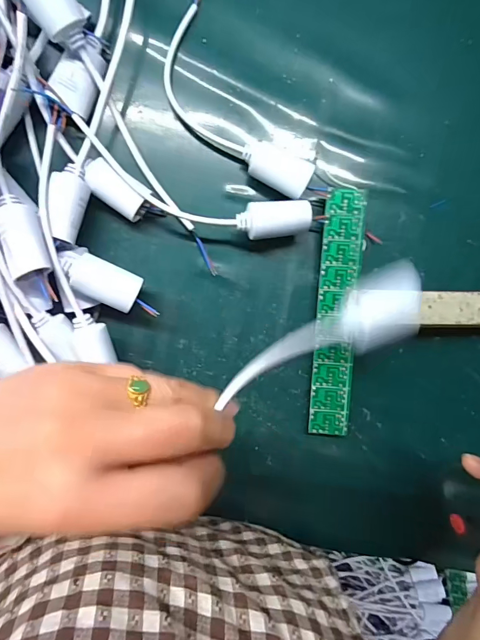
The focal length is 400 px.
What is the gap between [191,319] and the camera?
314mm

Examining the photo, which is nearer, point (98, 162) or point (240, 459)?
point (98, 162)

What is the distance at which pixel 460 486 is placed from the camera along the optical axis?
10.78 inches

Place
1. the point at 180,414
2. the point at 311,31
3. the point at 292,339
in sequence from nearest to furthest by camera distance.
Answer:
the point at 180,414 → the point at 292,339 → the point at 311,31

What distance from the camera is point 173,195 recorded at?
29.7 cm

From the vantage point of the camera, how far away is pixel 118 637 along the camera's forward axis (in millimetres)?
163

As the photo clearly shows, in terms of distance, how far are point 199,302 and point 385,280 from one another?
13.9 cm

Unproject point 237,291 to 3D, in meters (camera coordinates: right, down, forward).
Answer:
(-0.002, -0.023, 0.313)

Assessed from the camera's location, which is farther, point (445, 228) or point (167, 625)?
point (445, 228)

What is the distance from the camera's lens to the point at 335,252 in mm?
302

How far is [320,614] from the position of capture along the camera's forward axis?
209mm

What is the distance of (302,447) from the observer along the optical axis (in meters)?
0.329

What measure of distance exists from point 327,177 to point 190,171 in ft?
0.352

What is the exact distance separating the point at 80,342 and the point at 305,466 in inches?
8.09

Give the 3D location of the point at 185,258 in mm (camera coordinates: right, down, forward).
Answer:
(-43, -48, 306)

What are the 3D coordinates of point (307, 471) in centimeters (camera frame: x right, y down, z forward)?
(5.7, 12.7, 33.3)

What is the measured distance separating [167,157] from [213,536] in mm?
271

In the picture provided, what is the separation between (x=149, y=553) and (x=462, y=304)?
0.272 metres

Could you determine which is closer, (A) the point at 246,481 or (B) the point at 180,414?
(B) the point at 180,414

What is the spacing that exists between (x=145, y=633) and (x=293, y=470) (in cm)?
18.5

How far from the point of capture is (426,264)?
0.322m

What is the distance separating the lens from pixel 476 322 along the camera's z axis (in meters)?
0.304

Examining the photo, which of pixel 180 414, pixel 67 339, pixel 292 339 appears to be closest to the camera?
pixel 180 414
